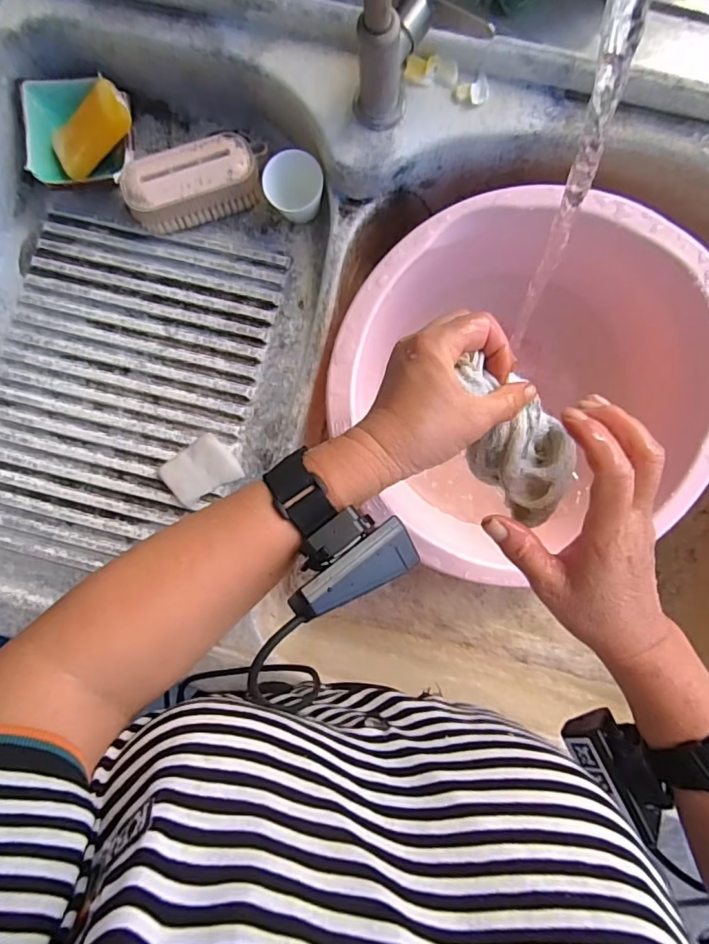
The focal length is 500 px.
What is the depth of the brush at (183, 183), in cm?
46.3
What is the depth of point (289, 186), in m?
0.439
